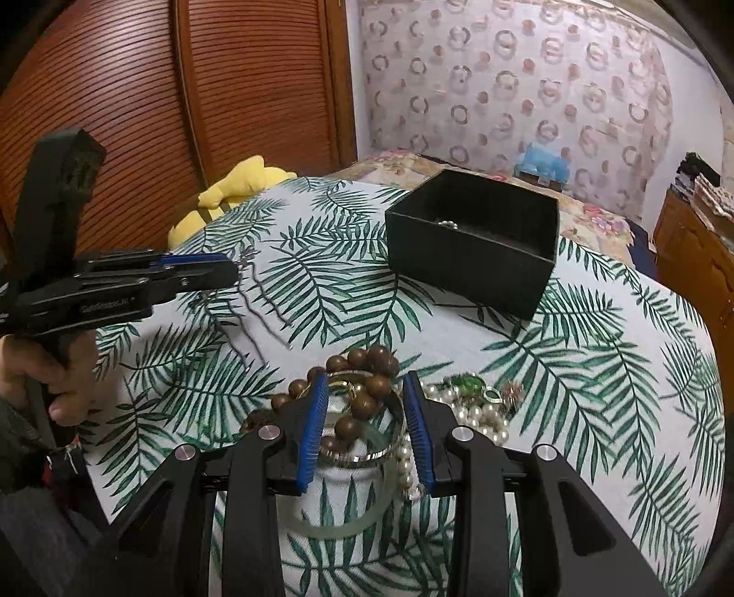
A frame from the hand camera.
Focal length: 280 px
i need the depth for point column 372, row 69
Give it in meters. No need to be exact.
Roughly 1.61 m
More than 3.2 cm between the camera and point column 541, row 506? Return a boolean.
True
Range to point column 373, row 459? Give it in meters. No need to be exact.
Roughly 0.13 m
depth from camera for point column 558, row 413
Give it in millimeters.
Roughly 136 mm
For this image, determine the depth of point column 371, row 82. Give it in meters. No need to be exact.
Roughly 1.70 m
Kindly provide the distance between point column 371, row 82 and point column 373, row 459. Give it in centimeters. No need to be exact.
Roughly 244 cm
